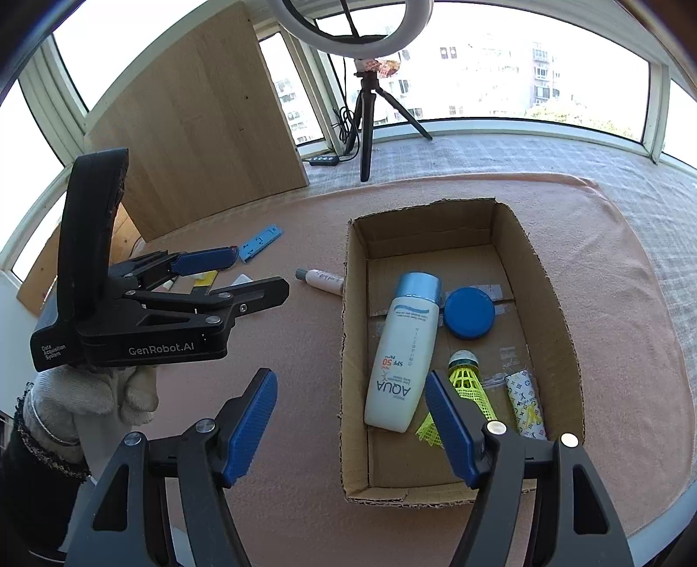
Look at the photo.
Operator: How far apart, point to point, are the cardboard box located at (356,349) and the yellow shuttlecock located at (472,391)? Report lengths in cm. Roughly is fine.
Robot: 10
Operator: Distance of the cardboard box located at (356,349) from the lens? Report lengths in cm. Roughly is fine.
Robot: 22
Operator: Which is the more distant of the small patterned packet located at (528,404) and the blue round lid located at (470,312)?
Robot: blue round lid
Operator: How much distance separates the camera from the surface at (559,299)? Report lengths in cm. Roughly is fine.
Robot: 22
Operator: Camera-to-white sunscreen bottle located at (402,361) range? Report lengths in cm. Roughly is fine.
Robot: 21
Operator: Estimate the distance between the camera and the yellow shuttlecock located at (472,391). Report lengths in cm. Roughly is fine.
Robot: 17
Operator: Does the surface at (402,138) appear closer to the camera than the surface at (508,425) in this picture?
Robot: No.
Operator: I want to know how far the surface at (491,176) is from the camera. Report lengths in cm. Roughly is fine.
Robot: 35
